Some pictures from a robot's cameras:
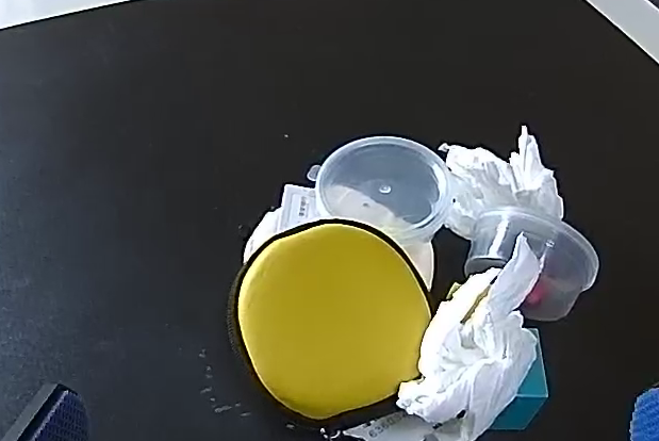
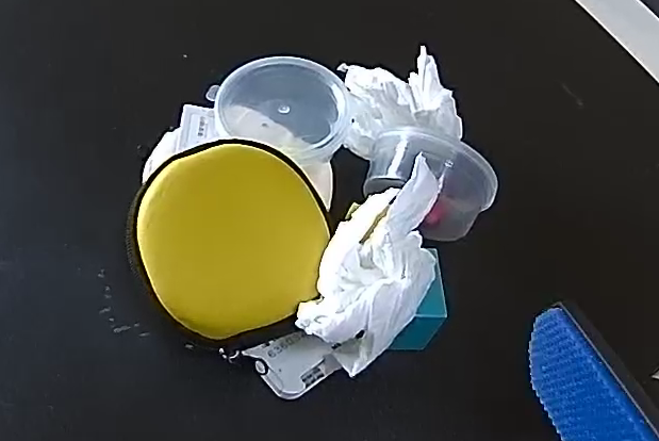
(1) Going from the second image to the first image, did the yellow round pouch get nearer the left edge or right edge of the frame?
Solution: right edge
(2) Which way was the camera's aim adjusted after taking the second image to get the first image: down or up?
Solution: up
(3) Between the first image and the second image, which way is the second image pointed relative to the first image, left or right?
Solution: right
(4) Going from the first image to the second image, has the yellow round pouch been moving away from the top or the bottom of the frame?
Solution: the bottom
